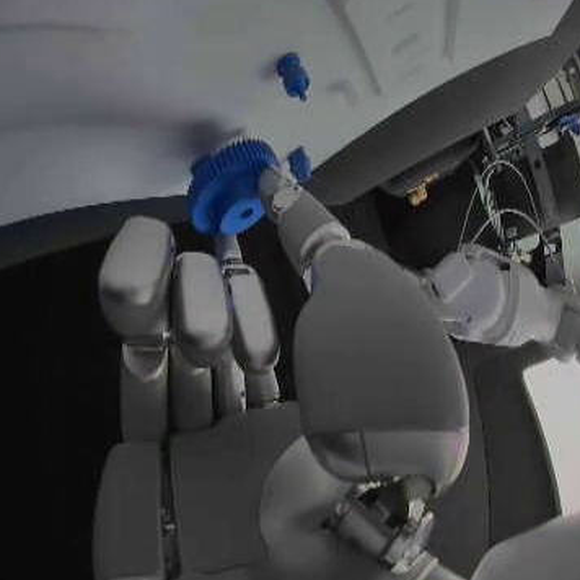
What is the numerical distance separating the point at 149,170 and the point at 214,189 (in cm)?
5.3

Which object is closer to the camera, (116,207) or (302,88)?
(302,88)

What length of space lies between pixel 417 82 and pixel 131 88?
21.4 cm

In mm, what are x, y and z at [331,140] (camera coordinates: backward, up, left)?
(-208, 124, -44)

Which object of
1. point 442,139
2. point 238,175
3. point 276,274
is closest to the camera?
point 238,175

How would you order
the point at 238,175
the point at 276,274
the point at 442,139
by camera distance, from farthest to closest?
the point at 276,274, the point at 442,139, the point at 238,175

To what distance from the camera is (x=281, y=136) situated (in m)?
0.16

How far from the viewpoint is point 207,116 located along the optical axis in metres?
0.11

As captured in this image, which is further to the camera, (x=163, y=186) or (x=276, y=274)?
(x=276, y=274)

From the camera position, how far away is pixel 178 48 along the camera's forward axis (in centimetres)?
6.0

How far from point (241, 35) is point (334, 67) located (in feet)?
0.22

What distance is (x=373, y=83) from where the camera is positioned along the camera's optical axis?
0.446 feet

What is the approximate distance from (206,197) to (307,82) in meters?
0.07

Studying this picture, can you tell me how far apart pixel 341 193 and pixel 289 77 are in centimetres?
43.7

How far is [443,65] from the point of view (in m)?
0.12

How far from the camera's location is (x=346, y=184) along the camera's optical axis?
43.3 centimetres

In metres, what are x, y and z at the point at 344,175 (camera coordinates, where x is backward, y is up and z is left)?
(-0.365, 0.162, -0.098)

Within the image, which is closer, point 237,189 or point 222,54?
point 222,54

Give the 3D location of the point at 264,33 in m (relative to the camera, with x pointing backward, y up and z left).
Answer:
(-0.072, 0.092, 0.010)

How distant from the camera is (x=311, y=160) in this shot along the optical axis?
235 mm

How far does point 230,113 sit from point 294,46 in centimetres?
4.9

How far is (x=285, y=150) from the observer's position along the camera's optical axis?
0.617 ft

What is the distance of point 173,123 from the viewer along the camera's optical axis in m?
0.10
